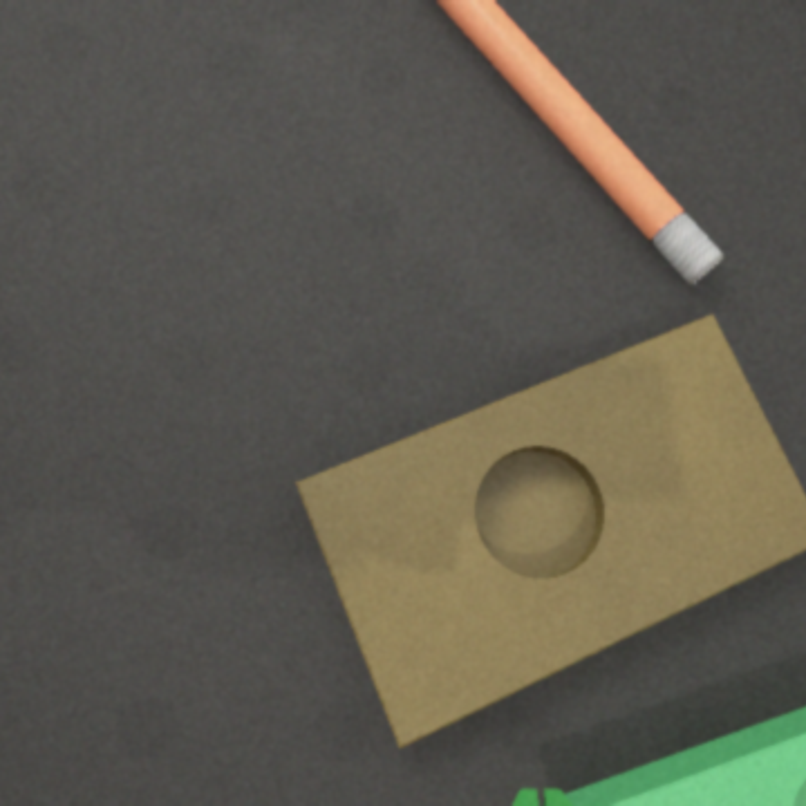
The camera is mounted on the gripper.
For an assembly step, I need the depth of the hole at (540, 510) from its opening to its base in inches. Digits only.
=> 0.3
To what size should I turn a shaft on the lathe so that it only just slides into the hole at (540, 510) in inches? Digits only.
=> 1.1
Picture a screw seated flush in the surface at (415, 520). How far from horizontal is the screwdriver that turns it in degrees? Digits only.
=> 90
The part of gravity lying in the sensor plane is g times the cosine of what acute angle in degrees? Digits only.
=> 77
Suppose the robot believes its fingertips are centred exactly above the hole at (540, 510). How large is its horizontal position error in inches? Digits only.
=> 1.7
